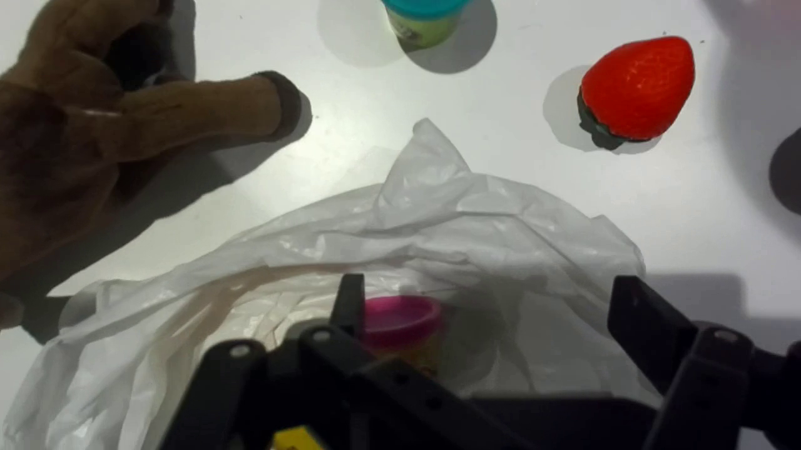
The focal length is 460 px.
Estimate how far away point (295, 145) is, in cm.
24.4
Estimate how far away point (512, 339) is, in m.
0.231
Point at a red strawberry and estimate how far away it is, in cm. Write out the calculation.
Location: (641, 87)
Edges: (626, 43), (649, 140)
Apparent span = sqrt((649 - 626)**2 + (140 - 43)**2) = 100 px
Real span ~ 4.5 cm
Depth = focal length * real span / apparent span = 460 * 4.5 / 100 = 20.7 cm
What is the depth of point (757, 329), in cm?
24.0
